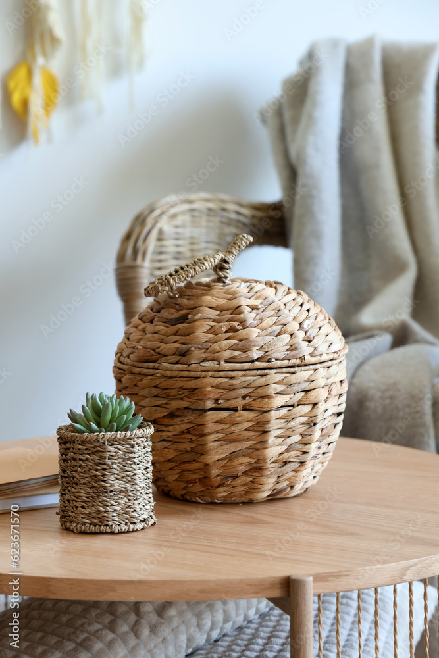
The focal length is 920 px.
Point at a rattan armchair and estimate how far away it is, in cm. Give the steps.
Position in the image: (187, 237)
Endpoints: (116, 267), (279, 201)
Size in pixels = sqrt((279 - 116)^2 + (267 - 201)^2) = 176 px
Real size: about 32.8 cm
Distance = focal length * real size / size in pixels = 920 * 32.8 / 176 = 171.5 cm
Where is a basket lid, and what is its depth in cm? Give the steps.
Position in the image: (228, 325)
Endpoints: (131, 323), (337, 327)
Size in pixels = sqrt((337 - 131)^2 + (327 - 323)^2) = 206 px
Real size: about 22.3 cm
Distance = focal length * real size / size in pixels = 920 * 22.3 / 206 = 99.6 cm
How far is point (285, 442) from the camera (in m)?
0.990
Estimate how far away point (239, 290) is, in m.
1.022
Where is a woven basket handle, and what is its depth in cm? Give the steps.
Position in the image: (199, 267)
Endpoints: (145, 293), (251, 241)
Size in pixels = sqrt((251 - 145)^2 + (293 - 241)^2) = 118 px
Real size: about 13.2 cm
Distance = focal length * real size / size in pixels = 920 * 13.2 / 118 = 102.9 cm
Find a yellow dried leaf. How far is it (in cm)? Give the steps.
Position in the image: (24, 92)
Endpoints: (22, 62), (37, 142)
Size in pixels = sqrt((37 - 22)^2 + (142 - 62)^2) = 81 px
Real size: about 14.9 cm
Distance = focal length * real size / size in pixels = 920 * 14.9 / 81 = 169.2 cm
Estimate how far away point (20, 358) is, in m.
1.726
